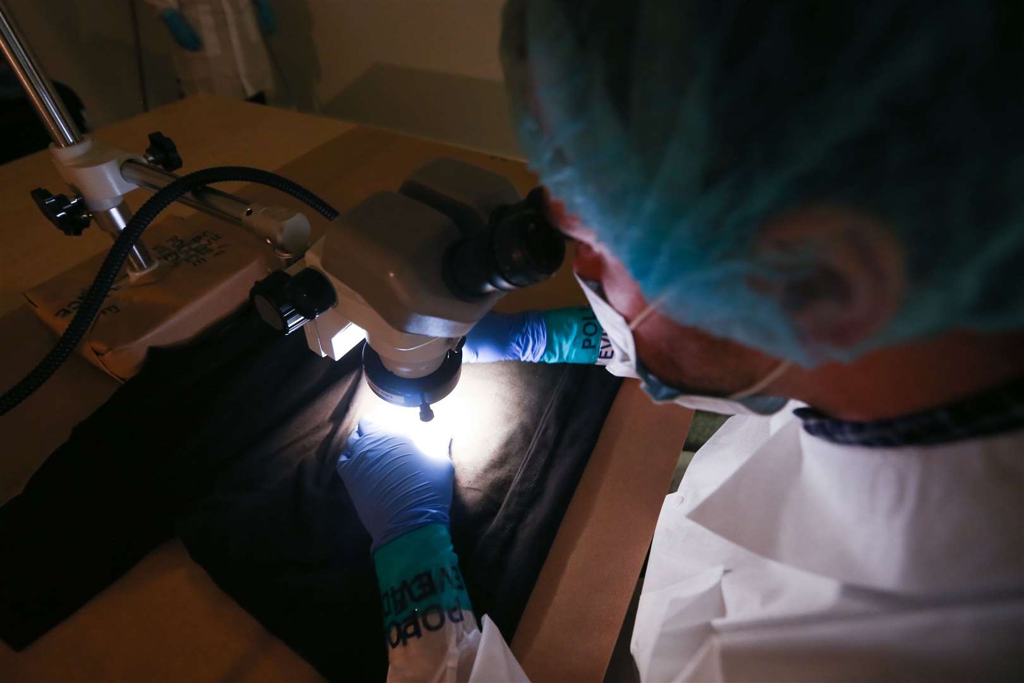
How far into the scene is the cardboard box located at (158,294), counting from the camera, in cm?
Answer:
~65.0 cm.
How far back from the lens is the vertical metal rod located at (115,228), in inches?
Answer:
~22.7 in.
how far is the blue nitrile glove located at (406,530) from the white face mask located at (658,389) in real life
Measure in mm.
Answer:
~240 mm.
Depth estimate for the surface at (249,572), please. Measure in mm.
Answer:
~510 mm.
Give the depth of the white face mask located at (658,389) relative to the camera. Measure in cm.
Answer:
~41.6 cm.
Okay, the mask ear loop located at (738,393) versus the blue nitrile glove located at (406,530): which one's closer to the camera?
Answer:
The mask ear loop.
